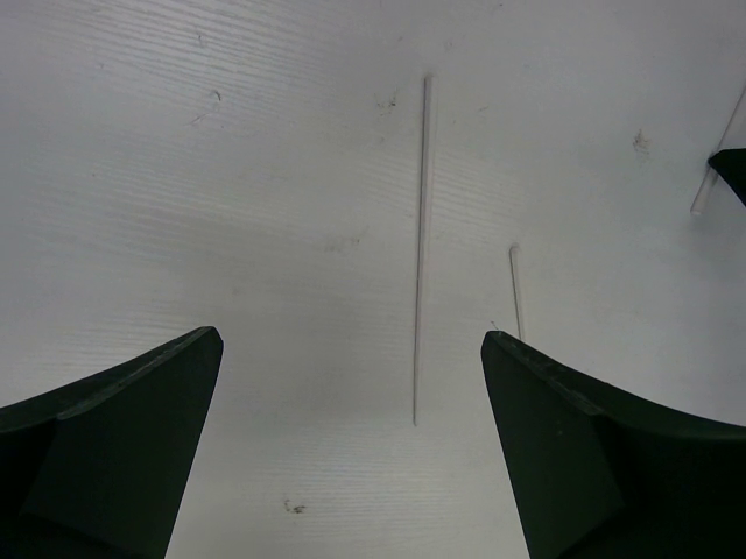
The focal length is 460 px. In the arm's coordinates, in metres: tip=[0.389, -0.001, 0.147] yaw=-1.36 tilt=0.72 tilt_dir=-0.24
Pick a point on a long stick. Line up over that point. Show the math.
Long stick: pixel (428, 107)
Where the gripper would land: (281, 266)
Error right in the picture ≈ 0.087 m
Error up in the picture ≈ 0.090 m
Picture right, in the arm's axes = (cos(yaw), sin(yaw)) = (cos(-1.36), sin(-1.36)) = (0.209, -0.978)
Picture up, in the arm's axes = (-sin(yaw), cos(yaw)) = (0.978, 0.209)
Move = error right × picture right + error up × picture up = 0.087 × (0.209, -0.978) + 0.090 × (0.978, 0.209) = (0.106, -0.066) m
New position = tip + move = (0.389, -0.001) + (0.106, -0.066) = (0.495, -0.067) m
Length of the move = √(0.106² + (-0.066)²) = 0.125 m
Lined up before moving (within 0.02 m)? 0.125 ≥ 0.02, so no
